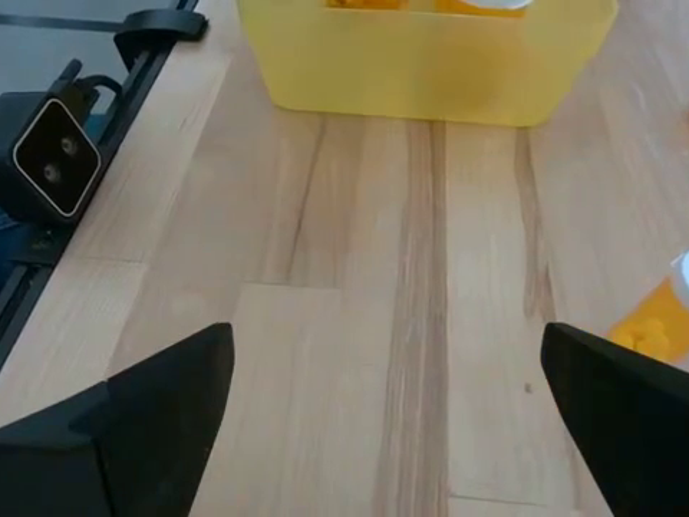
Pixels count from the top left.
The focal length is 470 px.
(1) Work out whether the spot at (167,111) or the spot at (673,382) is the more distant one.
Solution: It would be the spot at (167,111).
